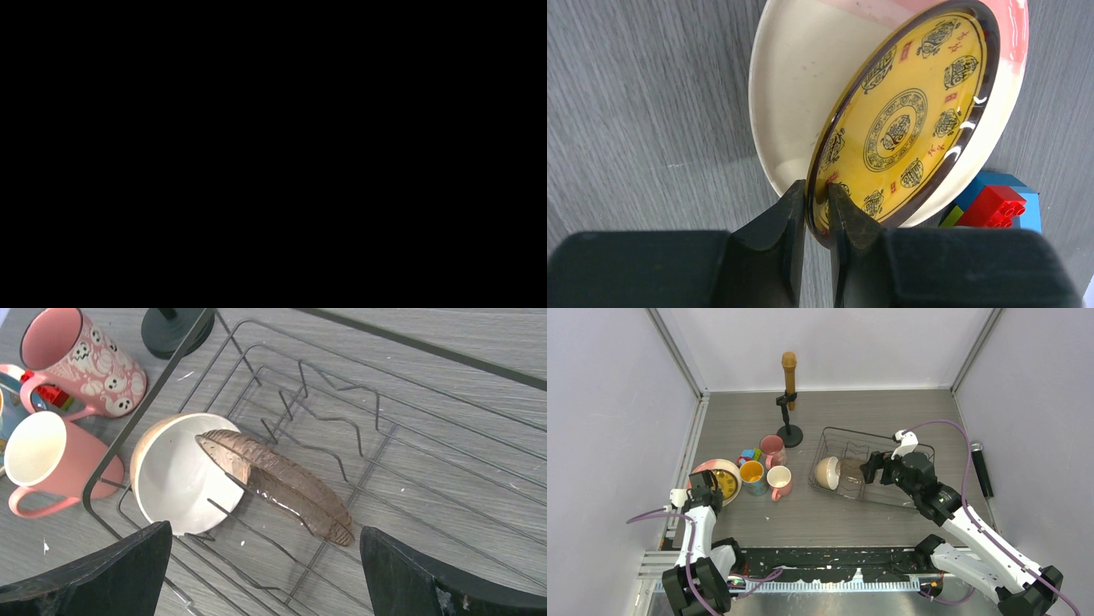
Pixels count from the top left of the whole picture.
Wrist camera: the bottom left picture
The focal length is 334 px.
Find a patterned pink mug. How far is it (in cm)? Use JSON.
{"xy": [83, 358], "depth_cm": 35.9}
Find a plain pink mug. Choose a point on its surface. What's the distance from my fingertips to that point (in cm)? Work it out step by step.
Where the fingertips would meet: pixel (262, 532), depth ≈ 14.9 cm
Plain pink mug: pixel (57, 467), depth ≈ 33.2 cm
Forward = object depth - fingertip depth = 33.2 - 14.9 = 18.3 cm
Right of the fingertips ≈ -21.0 cm
Down from the fingertips ≈ -4.4 cm
Total distance = √(forward² + right² + down²) = √(18.3² + (-21.0)² + (-4.4)²) = 28.2 cm
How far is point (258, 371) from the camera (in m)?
0.413
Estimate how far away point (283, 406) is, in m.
0.391
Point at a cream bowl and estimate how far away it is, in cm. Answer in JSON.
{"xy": [180, 481], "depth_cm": 34.1}
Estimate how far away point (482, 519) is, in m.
0.303
